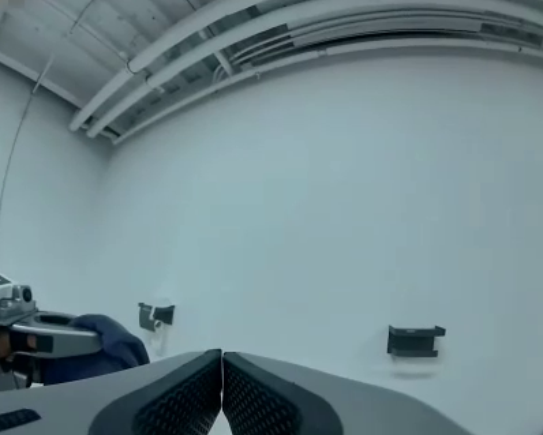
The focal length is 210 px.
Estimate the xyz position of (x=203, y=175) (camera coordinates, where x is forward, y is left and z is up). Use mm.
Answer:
(1113, 369, 245)

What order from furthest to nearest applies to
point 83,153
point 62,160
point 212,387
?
point 83,153
point 62,160
point 212,387

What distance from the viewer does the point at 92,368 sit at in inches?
4.68

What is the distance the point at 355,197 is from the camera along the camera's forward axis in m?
0.826

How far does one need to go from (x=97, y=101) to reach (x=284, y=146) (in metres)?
1.398

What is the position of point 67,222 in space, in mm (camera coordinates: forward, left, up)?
(1136, 1574, 20)

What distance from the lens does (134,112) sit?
5.686 feet

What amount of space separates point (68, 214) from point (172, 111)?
116.7 cm

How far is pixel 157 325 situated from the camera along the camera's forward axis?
2.600ft

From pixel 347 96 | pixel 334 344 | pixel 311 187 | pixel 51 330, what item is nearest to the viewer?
pixel 51 330

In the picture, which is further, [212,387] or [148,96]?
[148,96]

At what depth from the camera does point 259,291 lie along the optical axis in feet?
2.620

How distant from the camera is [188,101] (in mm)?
1320

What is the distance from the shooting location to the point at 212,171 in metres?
1.102

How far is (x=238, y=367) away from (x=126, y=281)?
1339 millimetres

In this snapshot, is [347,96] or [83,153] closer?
[347,96]

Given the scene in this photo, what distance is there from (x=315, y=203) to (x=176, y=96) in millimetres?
1593

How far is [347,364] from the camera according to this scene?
2.011ft

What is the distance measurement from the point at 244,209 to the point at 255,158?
27.3 cm

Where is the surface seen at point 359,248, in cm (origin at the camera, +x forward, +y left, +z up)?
(75.3, -32.7, -10.8)

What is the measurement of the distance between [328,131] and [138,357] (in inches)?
41.90

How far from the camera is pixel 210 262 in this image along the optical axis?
0.908 meters

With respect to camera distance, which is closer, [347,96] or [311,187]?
[311,187]
